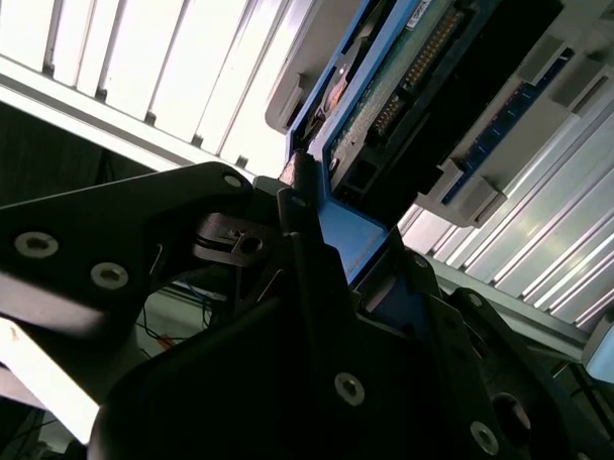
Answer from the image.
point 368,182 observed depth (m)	0.129
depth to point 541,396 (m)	0.091
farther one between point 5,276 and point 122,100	point 122,100
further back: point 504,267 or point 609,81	point 504,267
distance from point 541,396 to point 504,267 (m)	0.333
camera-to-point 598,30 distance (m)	0.266
